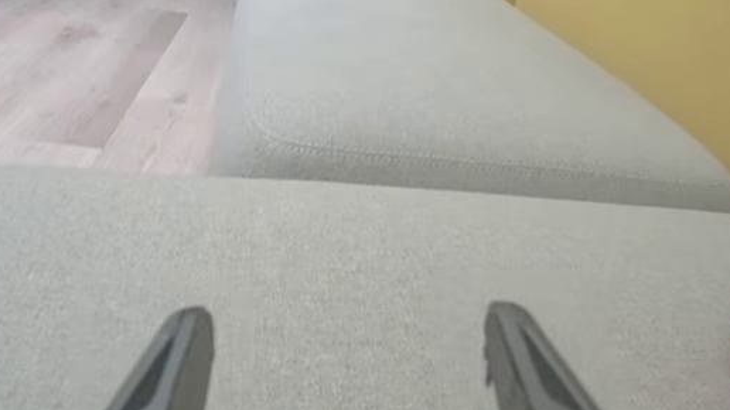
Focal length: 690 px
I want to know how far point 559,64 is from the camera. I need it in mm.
Approximately 977 millimetres
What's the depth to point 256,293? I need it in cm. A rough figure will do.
Approximately 35 centimetres
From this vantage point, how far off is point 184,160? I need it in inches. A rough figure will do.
Approximately 55 inches
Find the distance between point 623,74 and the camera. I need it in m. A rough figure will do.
Approximately 1.13 metres
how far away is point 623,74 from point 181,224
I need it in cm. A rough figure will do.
Approximately 92 centimetres
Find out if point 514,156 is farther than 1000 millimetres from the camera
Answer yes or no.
No
